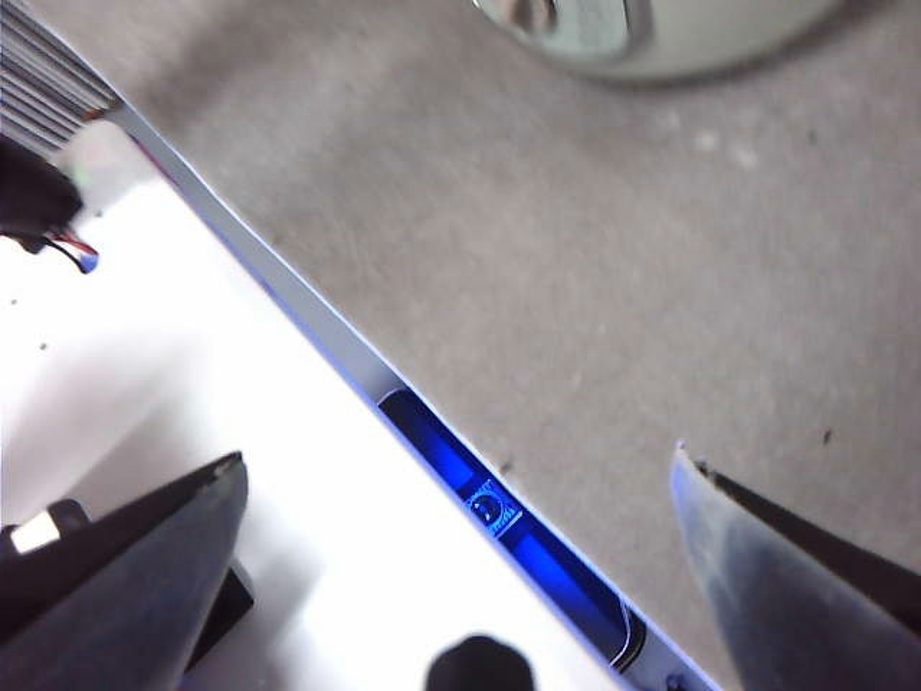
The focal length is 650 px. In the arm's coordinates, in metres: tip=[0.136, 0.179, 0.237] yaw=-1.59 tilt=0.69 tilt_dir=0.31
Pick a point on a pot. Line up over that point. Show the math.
Pot: at (648, 29)
Where the gripper would land: (577, 506)
Gap right in the image ≈ 0.048 m
Gap up in the image ≈ 0.224 m
Image right, in the arm's axes = (cos(yaw), sin(yaw)) = (cos(-1.59), sin(-1.59)) = (-0.019, -1.000)
Image up, in the arm's axes = (-sin(yaw), cos(yaw)) = (1.000, -0.019)
Move = gap right * image right + gap up * image up = 0.048 * (-0.019, -1.000) + 0.224 * (1.000, -0.019) = (0.223, -0.052) m
Target = tip + move = (0.136, 0.179) + (0.223, -0.052) = (0.359, 0.127) m
Distance to move = sqrt(0.223^2 + (-0.052)^2) = 0.229 m
Lined up already (within 0.02 m)? 0.229 >= 0.02, so no
